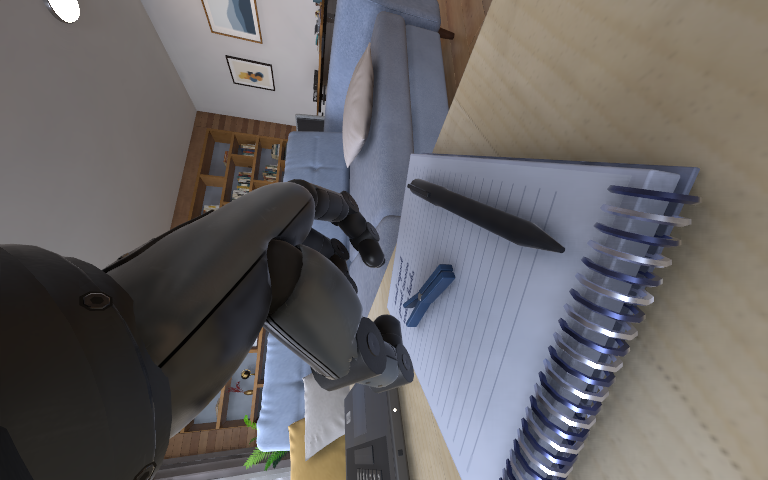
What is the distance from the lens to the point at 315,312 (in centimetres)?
8.5

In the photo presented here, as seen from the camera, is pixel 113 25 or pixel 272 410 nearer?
pixel 272 410

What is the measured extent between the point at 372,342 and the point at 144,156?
14.738 feet

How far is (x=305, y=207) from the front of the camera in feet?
0.368

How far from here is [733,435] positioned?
6.1 centimetres

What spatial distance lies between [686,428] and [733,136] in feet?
0.239

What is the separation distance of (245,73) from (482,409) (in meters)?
5.086

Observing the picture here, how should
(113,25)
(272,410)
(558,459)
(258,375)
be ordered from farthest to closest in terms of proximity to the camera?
(258,375) > (113,25) > (272,410) > (558,459)

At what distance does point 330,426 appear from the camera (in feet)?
3.801

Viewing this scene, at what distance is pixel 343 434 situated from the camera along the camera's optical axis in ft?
3.741

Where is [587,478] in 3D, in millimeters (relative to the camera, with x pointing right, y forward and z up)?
(69, 92, -81)

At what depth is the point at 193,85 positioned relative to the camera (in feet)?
13.738

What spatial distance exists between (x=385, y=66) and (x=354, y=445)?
1.323m

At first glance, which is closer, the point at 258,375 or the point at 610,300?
the point at 610,300

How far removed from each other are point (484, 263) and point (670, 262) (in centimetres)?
6.7

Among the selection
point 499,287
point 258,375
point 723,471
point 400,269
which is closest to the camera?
point 723,471

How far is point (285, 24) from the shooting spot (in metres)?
3.378

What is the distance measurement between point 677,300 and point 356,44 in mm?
1798

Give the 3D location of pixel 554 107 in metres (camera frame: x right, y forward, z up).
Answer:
(0.071, 0.113, 0.055)

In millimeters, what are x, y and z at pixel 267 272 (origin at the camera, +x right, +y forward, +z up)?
(-33, 76, -9)

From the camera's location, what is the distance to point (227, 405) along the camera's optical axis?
379.4 centimetres

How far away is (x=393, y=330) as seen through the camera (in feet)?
0.467

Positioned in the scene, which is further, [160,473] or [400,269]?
[160,473]
